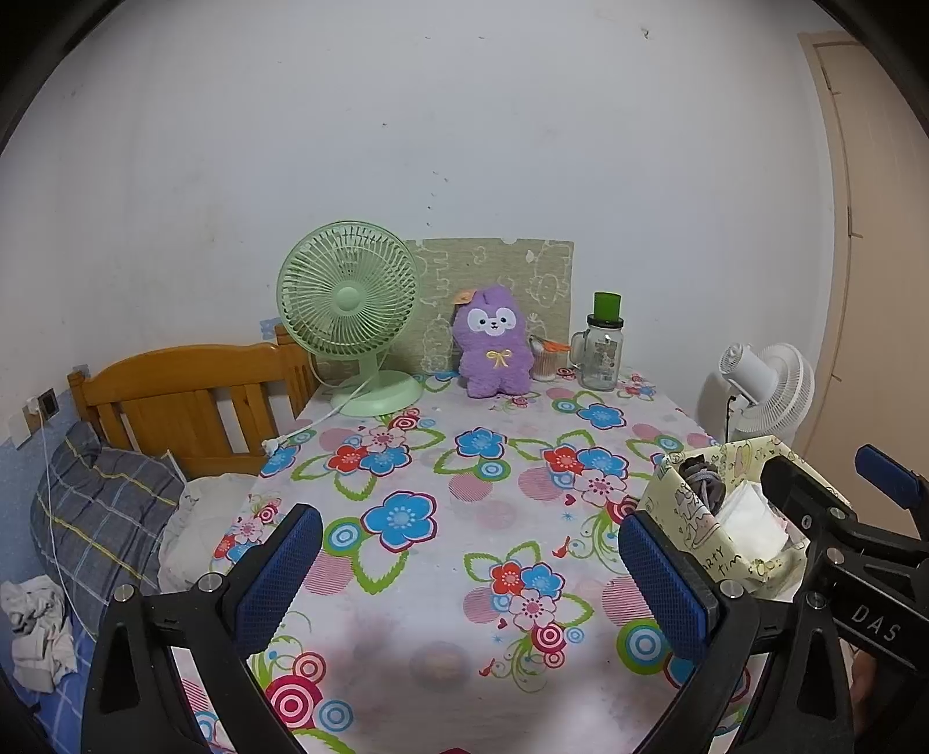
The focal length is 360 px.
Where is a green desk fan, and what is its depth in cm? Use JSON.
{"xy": [349, 281], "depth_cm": 46.1}
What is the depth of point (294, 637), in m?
0.235
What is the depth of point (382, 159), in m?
0.569
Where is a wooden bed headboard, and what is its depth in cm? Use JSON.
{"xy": [162, 391], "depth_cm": 67.0}
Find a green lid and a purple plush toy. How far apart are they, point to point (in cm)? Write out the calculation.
Green lid: at (604, 302), depth ≈ 61.0 cm
Purple plush toy: at (488, 328), depth ≈ 64.4 cm
Gap in the image plane ≈ 22.1 cm
Depth gap = 64.4 - 61.0 = 3.4 cm
Straight-line distance = sqrt(gap in the image plane^2 + depth gap^2) = sqrt(22.1^2 + 3.4^2) = 22.4 cm
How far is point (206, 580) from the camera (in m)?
0.063
